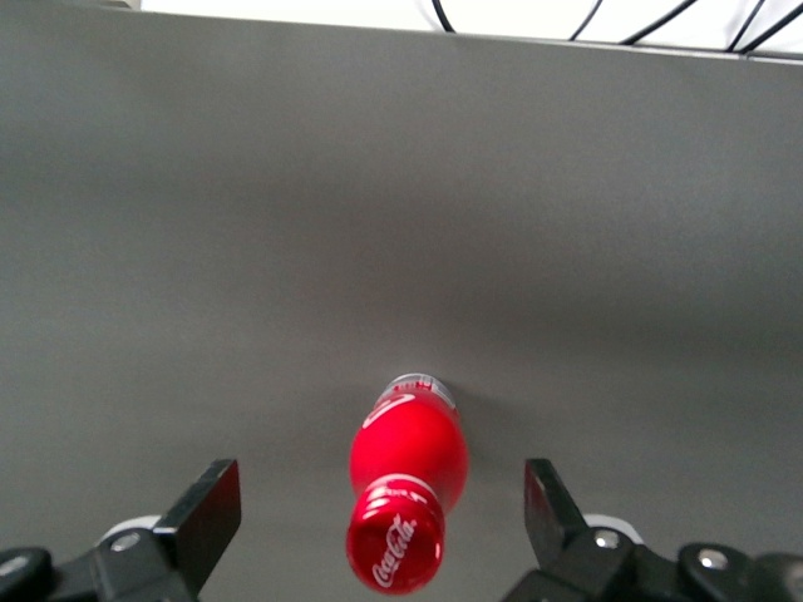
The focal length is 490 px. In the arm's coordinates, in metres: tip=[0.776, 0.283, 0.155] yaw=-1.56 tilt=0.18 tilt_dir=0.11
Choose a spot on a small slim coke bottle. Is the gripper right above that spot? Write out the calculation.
Small slim coke bottle: pixel (408, 448)
Where the gripper would land: (376, 467)
Error right in the image ≈ 0.010 m
Error up in the image ≈ 0.000 m
Image right, in the arm's axes = (cos(yaw), sin(yaw)) = (cos(-1.56), sin(-1.56)) = (0.011, -1.000)
Image up, in the arm's axes = (-sin(yaw), cos(yaw)) = (1.000, 0.011)
Move = error right × image right + error up × image up = 0.010 × (0.011, -1.000) + 0.000 × (1.000, 0.011) = (0.000, -0.010) m
New position = tip + move = (0.776, 0.283) + (0.000, -0.010) = (0.776, 0.273) m
Distance to move = √(0.000² + (-0.010)²) = 0.010 m
Lined up (within 0.02 m)? 0.010 < 0.02, so yes
